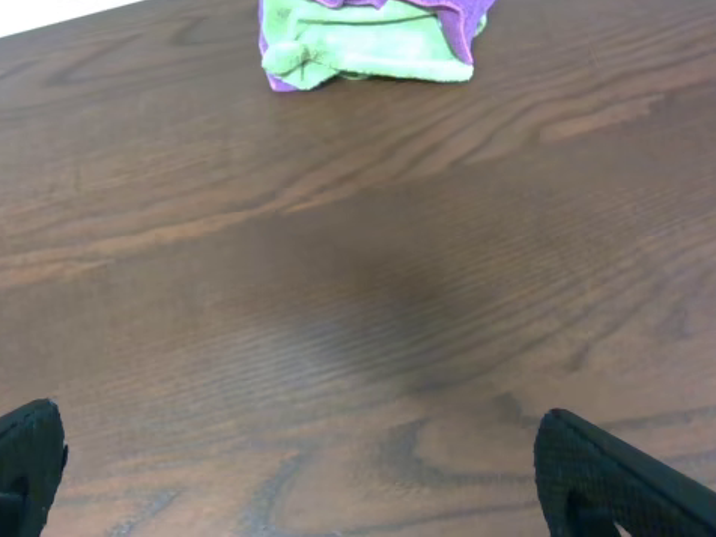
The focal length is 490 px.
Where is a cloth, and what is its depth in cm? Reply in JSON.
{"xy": [351, 41], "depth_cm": 41.2}
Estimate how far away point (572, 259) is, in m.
0.35
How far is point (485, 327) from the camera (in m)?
0.33
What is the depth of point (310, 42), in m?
0.41
